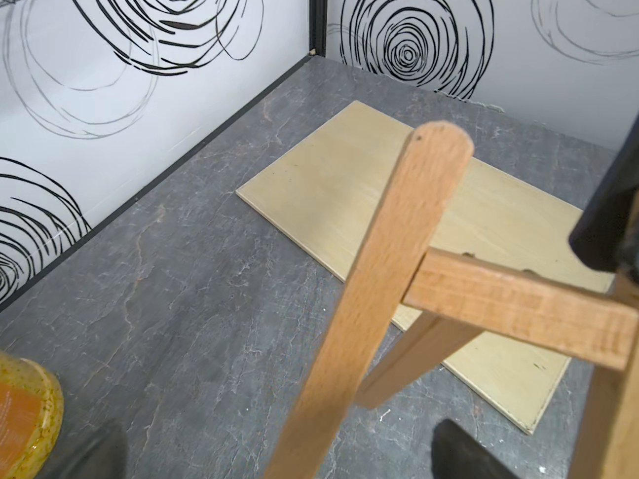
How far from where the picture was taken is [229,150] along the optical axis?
0.574 meters

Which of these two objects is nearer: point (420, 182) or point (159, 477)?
point (420, 182)

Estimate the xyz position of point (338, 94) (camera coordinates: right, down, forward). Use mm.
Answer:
(34, -268, 668)

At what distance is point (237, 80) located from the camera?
2.088ft

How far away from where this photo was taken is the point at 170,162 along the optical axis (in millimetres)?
578

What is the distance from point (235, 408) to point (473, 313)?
0.998 feet

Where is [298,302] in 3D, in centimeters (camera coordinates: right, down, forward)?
(-2.8, 7.4, 41.4)

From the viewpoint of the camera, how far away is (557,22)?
565 mm

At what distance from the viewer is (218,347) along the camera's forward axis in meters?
0.378

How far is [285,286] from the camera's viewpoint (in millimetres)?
426

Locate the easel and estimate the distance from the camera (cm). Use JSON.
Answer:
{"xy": [390, 250], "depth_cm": 11.0}

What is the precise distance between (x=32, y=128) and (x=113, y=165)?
0.389ft

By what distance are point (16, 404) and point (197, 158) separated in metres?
0.405

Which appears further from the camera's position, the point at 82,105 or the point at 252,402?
the point at 82,105

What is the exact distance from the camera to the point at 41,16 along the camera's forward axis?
0.348m

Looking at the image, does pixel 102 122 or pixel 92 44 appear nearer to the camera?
pixel 92 44

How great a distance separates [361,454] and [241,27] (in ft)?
2.116

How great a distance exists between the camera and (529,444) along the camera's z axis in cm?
33.9
